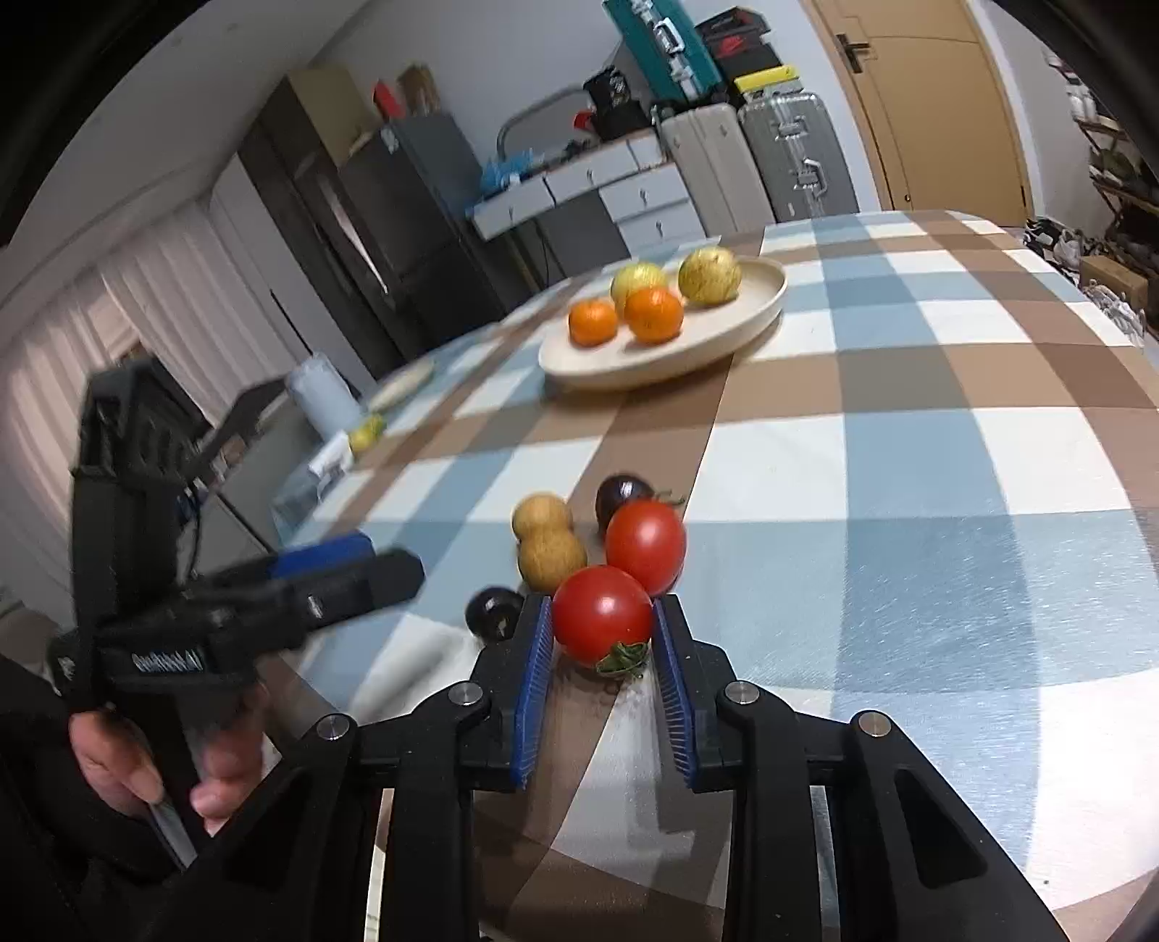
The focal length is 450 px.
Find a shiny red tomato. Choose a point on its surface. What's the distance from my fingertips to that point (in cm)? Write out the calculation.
Where the fingertips would meet: pixel (603, 623), depth: about 12.9 cm
Shiny red tomato: pixel (645, 541), depth: about 14.5 cm
Forward = object depth - fingertip depth = 14.5 - 12.9 = 1.6 cm
Right of the fingertips: about 1.4 cm
Down from the fingertips: about -2.3 cm
Straight-line distance = sqrt(forward^2 + right^2 + down^2) = sqrt(1.6^2 + 1.4^2 + (-2.3)^2) = 3.1 cm
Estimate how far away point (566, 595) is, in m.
0.124
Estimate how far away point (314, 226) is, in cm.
197.5
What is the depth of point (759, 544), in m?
0.152
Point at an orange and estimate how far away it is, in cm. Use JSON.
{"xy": [653, 312], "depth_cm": 28.8}
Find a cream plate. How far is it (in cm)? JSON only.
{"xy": [689, 354], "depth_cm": 23.6}
